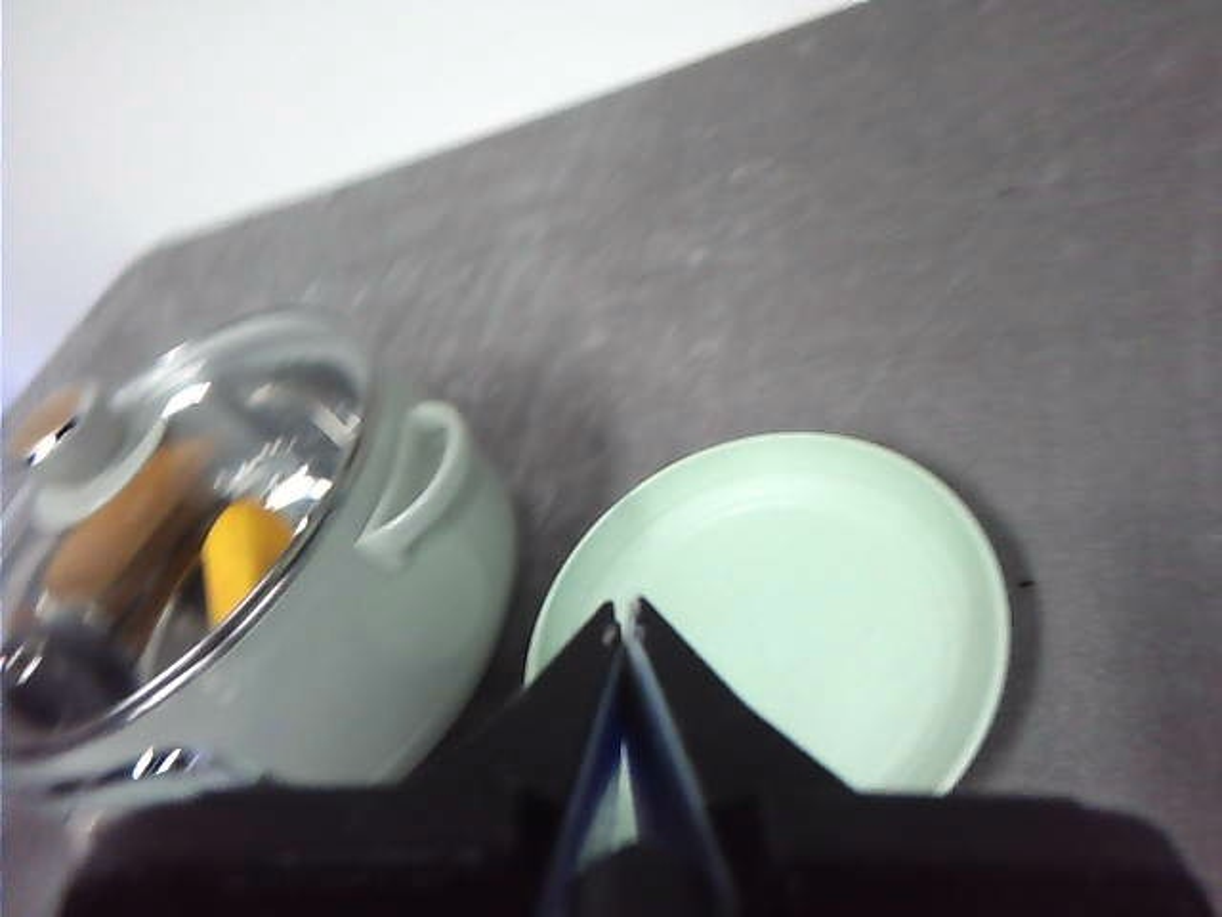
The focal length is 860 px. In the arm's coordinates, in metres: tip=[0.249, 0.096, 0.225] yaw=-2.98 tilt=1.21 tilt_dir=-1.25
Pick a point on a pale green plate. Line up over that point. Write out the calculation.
Pale green plate: at (816, 564)
Going straight down, the gripper lands: below the picture
Error right in the picture ≈ 0.006 m
Error up in the picture ≈ 0.161 m
Picture right, in the arm's axes = (cos(yaw), sin(yaw)) = (cos(-2.98), sin(-2.98)) = (-0.987, -0.161)
Picture up, in the arm's axes = (-sin(yaw), cos(yaw)) = (0.161, -0.987)
Move = error right × picture right + error up × picture up = 0.006 × (-0.987, -0.161) + 0.161 × (0.161, -0.987) = (0.020, -0.160) m
Goal = tip + move = (0.249, 0.096) + (0.020, -0.160) = (0.269, -0.064) m
Distance to move = √(0.020² + (-0.160)²) = 0.161 m
Lined up to begin with (within 0.02 m)? 0.161 ≥ 0.02, so no
